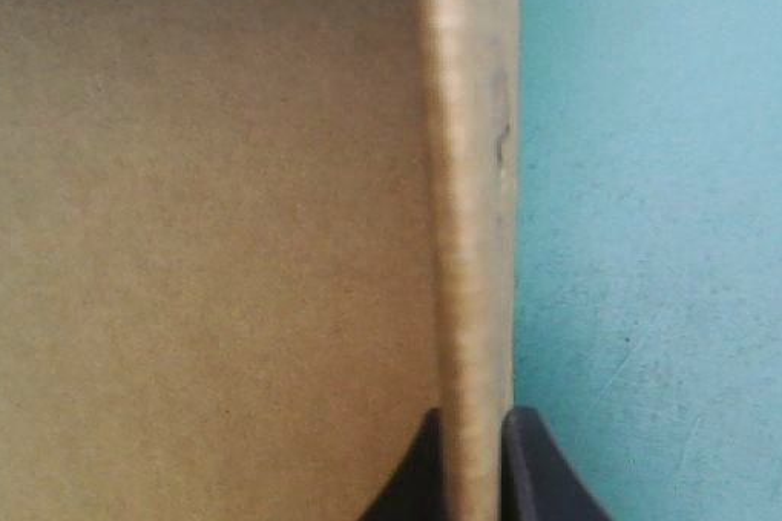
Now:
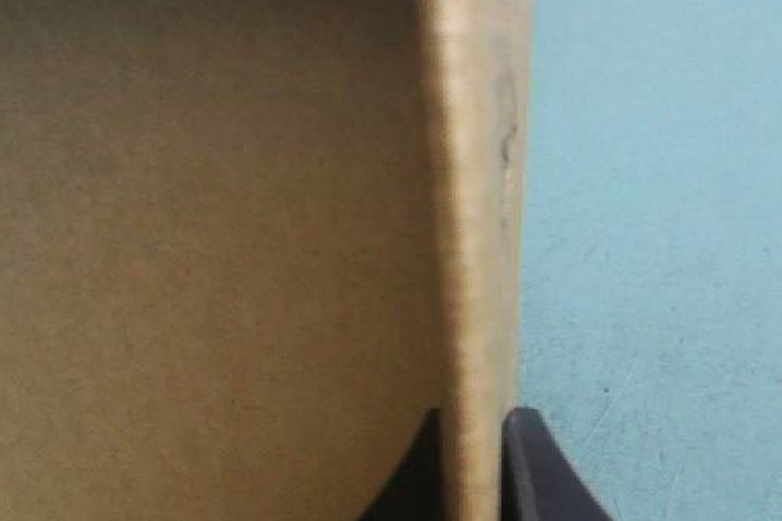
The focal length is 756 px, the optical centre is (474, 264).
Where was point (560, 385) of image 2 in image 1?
[581, 332]
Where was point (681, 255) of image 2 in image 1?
[722, 199]
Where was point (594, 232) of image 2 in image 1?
[628, 175]
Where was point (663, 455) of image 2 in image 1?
[682, 407]
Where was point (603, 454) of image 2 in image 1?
[619, 403]
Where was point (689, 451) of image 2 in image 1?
[710, 404]
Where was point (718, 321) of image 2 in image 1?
[756, 270]
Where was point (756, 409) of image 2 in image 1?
out of view
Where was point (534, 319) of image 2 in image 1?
[559, 265]
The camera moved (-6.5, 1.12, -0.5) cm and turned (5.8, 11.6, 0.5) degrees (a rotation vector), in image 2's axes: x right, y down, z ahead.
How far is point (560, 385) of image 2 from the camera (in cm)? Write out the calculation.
In image 1: (581, 332)
Lens distortion: small
Corrected for the turn = (581, 332) rotated by (-5.8, -11.6, -0.5) degrees = (428, 409)
Disparity in x = 428 - 560 = -132 px
Pixels from centre = 428 - 474 = -46 px
Depth = (focal length * move right - pixels from centre * move ahead) / disparity = (756 * (-6.5) - (-46) * (-0.5)) / (-132) = (-4914 - 23) / (-132) = -4937 / (-132) = 37.4 cm
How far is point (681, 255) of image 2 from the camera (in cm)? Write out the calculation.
In image 1: (722, 199)
Lens distortion: small
Corrected for the turn = (722, 199) rotated by (-5.8, -11.6, -0.5) degrees = (560, 276)
Disparity in x = 560 - 681 = -121 px
Pixels from centre = 560 - 474 = 86 px
Depth = (focal length * move right - pixels from centre * move ahead) / disparity = (756 * (-6.5) - 86 * (-0.5)) / (-121) = (-4914 - (-43)) / (-121) = -4871 / (-121) = 40.3 cm
